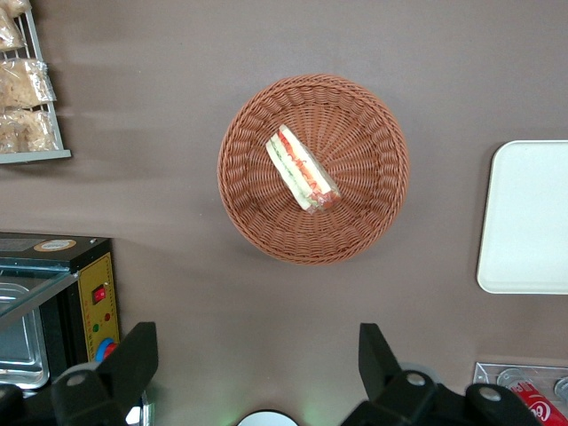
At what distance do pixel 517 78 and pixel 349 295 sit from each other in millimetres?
447

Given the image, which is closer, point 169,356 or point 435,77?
point 435,77

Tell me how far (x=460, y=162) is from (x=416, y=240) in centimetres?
14.7

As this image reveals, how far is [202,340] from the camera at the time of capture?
2.234ft

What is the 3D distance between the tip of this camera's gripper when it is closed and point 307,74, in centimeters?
41.9

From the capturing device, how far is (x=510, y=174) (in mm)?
562

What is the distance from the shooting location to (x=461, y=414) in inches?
3.79

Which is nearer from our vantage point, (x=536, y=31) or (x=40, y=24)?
(x=536, y=31)

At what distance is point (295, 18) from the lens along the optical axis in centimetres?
52.7

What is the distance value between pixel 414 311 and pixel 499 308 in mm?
150

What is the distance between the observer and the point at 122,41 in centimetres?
55.2

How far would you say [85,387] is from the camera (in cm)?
10.1

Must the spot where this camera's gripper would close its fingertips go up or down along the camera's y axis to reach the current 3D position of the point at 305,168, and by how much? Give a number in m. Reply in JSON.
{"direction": "up", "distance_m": 0.122}

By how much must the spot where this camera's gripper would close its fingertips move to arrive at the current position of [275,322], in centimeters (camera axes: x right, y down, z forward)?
(-0.9, 14.9, 49.8)

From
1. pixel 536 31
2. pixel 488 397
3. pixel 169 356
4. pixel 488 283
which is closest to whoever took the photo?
pixel 488 397

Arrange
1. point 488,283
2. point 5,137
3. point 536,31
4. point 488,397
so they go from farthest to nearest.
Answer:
point 488,283
point 5,137
point 536,31
point 488,397

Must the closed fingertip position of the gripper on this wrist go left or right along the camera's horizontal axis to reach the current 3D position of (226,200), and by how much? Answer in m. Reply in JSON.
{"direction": "left", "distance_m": 0.083}

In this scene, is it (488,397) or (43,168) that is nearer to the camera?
(488,397)

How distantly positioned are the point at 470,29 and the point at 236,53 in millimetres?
359

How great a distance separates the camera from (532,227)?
0.58 meters

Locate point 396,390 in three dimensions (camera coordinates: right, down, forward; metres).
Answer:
(0.032, 0.050, 0.099)

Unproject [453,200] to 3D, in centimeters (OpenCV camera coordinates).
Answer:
(28.2, -3.0, 58.0)

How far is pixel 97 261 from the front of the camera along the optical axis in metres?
0.59

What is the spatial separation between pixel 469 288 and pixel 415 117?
322 millimetres

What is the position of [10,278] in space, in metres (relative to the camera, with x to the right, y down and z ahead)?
(-0.423, 0.093, 0.524)

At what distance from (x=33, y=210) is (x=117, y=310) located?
9.54 inches

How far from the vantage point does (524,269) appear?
1.973ft
